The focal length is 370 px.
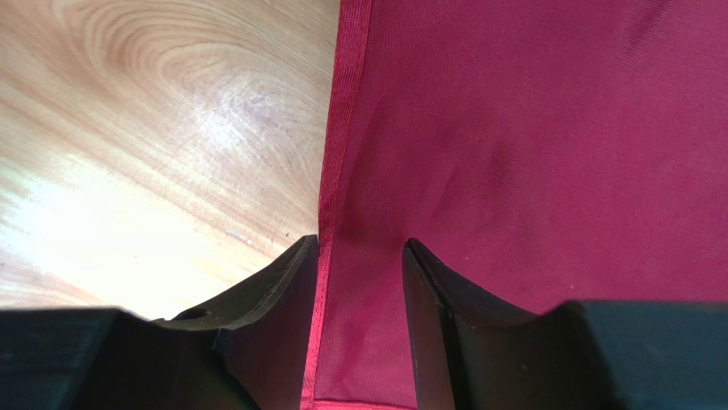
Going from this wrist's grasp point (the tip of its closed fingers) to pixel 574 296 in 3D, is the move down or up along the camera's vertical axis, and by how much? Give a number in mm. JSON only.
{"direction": "down", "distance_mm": 26}

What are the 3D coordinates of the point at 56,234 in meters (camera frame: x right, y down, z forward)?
(-0.140, 0.014, 0.168)

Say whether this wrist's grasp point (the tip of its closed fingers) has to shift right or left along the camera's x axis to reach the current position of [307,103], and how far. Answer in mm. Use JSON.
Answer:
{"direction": "left", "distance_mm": 19}

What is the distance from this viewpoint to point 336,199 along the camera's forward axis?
15.3cm

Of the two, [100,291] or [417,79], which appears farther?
[100,291]

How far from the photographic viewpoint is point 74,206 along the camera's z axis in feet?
0.529

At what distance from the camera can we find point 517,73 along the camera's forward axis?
130 mm

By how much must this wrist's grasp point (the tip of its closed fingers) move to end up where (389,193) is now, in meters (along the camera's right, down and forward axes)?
(0.013, -0.021, 0.001)

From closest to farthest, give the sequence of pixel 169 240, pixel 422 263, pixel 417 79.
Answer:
pixel 422 263 → pixel 417 79 → pixel 169 240

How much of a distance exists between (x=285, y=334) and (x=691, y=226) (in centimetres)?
17.3

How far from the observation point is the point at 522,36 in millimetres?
125

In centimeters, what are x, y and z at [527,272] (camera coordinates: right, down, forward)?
(7.6, 3.1, 16.5)

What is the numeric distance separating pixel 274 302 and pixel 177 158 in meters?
0.096

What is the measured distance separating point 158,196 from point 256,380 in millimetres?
119

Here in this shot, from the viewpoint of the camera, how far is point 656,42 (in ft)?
0.408

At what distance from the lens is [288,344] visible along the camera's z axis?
9.4 centimetres

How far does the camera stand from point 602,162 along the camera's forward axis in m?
0.144

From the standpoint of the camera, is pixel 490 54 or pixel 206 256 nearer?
pixel 490 54

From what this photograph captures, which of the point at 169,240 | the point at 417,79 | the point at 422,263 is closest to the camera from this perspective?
the point at 422,263

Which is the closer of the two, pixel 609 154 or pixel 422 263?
pixel 422 263

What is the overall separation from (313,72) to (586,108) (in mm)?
102

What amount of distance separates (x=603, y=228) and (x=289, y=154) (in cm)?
13.6

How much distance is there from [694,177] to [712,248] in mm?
37

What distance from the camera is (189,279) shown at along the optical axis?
176 millimetres

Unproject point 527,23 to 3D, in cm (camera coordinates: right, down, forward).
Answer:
(5.7, -6.1, 12.3)

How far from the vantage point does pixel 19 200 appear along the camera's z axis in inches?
6.33

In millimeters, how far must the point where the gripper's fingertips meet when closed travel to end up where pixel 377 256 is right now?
18
